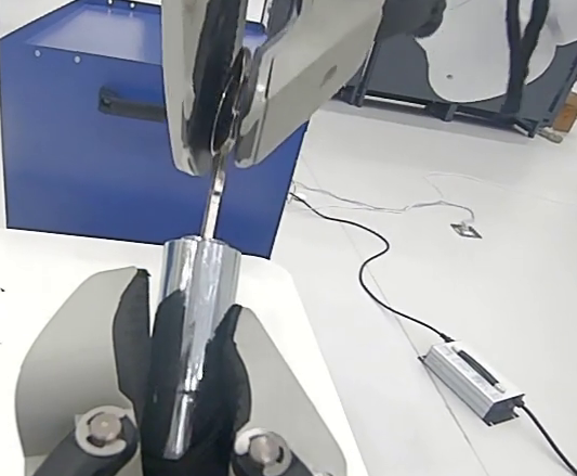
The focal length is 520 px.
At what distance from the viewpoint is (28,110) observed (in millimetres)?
653

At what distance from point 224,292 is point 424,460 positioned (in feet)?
4.352

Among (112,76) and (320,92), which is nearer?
(320,92)

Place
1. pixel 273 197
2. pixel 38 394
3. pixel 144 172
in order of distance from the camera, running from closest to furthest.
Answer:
pixel 38 394 < pixel 144 172 < pixel 273 197

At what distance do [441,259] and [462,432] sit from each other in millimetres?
1035

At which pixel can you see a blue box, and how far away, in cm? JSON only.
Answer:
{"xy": [131, 105], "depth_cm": 65.3}

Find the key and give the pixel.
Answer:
(210, 202)

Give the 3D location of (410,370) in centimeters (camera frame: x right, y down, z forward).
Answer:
(36.5, 39.5, 160.0)

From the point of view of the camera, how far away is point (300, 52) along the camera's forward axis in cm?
12.1

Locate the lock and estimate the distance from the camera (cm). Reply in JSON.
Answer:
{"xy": [188, 357], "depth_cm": 11.1}

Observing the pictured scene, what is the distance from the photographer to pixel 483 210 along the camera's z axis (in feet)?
9.784

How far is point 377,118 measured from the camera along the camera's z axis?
419.2 cm

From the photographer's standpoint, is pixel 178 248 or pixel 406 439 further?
pixel 406 439

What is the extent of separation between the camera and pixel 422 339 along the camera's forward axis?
176.5 centimetres

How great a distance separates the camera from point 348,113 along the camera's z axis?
414.0cm

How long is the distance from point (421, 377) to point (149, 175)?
1163 mm

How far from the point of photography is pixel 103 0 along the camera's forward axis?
1156mm

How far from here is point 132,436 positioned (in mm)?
83

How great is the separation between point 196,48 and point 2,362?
0.435 metres

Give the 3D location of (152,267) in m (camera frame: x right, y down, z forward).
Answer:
(-0.170, 0.035, 0.642)
